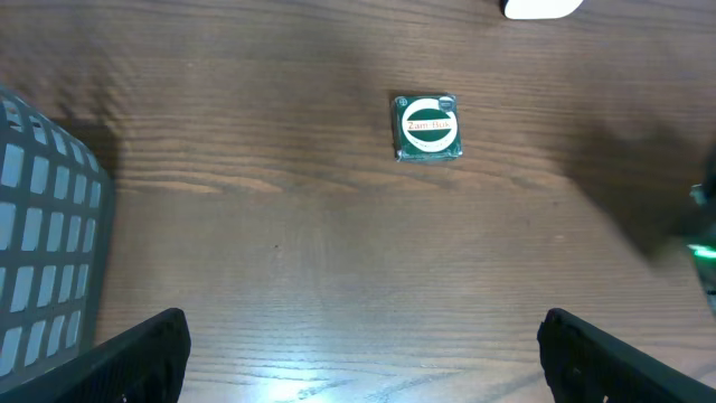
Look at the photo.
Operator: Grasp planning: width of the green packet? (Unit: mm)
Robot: 64 millimetres
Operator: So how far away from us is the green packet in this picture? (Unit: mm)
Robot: 361 millimetres
